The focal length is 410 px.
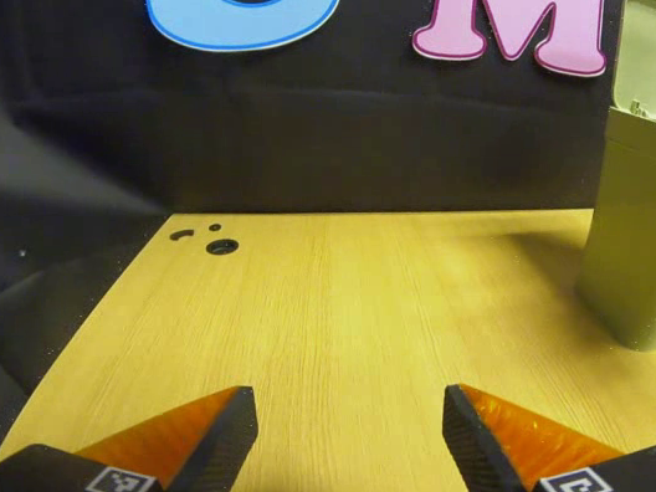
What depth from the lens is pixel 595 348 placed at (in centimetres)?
39.2

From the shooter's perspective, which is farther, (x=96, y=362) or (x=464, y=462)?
(x=96, y=362)

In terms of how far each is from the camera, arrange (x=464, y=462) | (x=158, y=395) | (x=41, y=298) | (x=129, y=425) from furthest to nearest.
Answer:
(x=41, y=298) > (x=158, y=395) > (x=129, y=425) > (x=464, y=462)

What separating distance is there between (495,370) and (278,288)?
30.2 cm

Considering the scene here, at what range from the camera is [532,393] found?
0.347m

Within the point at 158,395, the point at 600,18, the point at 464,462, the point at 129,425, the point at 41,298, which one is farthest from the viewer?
the point at 41,298

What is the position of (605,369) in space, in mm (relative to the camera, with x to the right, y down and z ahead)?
(314, 169, 356)

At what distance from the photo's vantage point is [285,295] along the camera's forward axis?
52.5cm

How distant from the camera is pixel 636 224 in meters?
0.357

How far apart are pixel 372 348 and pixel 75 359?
0.346 metres

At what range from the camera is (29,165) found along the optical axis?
1.813 ft

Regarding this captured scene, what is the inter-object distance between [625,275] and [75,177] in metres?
0.875

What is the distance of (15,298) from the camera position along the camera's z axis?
1.914 ft

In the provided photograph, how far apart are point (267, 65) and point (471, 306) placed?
1.579ft

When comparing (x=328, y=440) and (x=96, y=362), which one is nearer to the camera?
(x=328, y=440)

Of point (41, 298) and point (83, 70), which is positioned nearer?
point (83, 70)

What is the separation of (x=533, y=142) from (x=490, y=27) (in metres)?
0.246

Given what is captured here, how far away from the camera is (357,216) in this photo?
0.751m

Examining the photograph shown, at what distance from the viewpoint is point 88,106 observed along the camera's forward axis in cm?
53.6

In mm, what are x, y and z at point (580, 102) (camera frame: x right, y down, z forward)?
(447, -281, 558)

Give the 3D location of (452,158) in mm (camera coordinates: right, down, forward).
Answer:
(214, -169, 643)

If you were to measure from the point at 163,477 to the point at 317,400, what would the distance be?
29.1cm

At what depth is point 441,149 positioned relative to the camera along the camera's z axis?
24.95 inches
